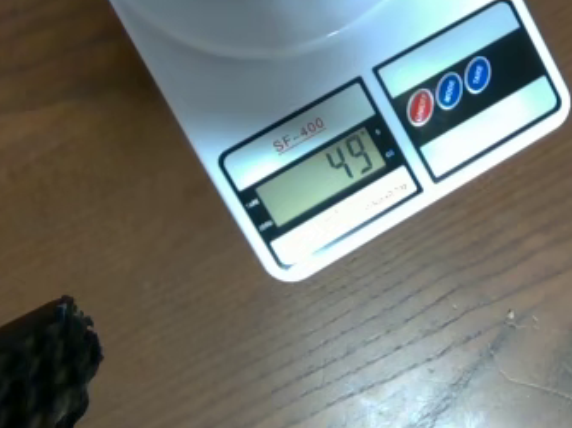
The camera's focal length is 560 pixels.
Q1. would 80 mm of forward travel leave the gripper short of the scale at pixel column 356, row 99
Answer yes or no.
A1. Yes.

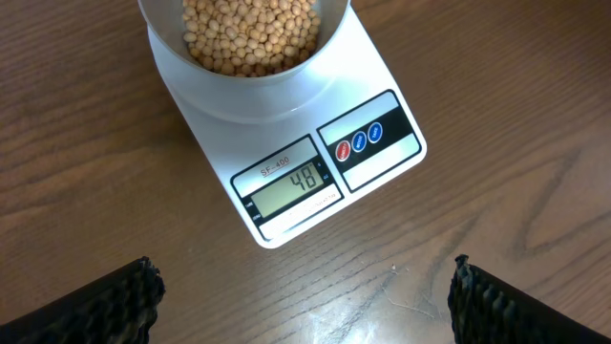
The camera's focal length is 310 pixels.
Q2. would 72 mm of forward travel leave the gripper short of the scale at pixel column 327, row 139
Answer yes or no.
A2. Yes.

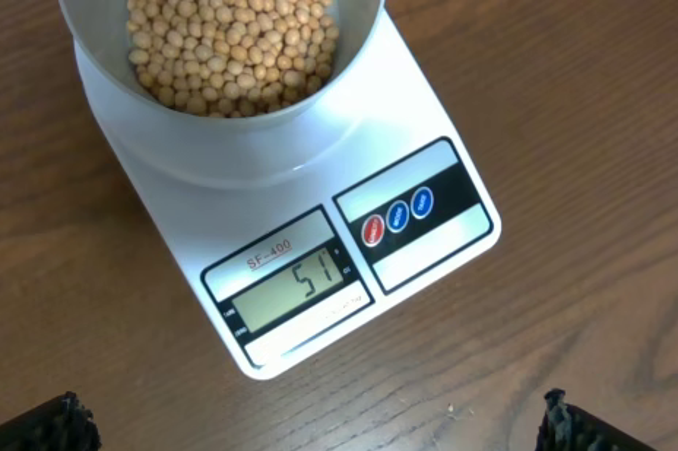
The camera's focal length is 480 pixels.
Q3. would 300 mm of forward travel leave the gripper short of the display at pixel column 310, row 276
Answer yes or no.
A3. No.

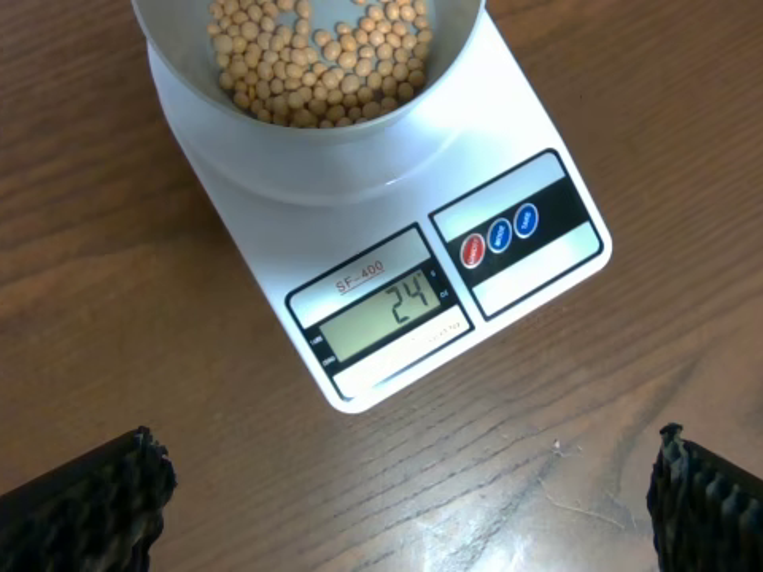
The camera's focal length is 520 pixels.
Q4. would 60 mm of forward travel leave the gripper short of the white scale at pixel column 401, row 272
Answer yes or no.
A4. Yes.

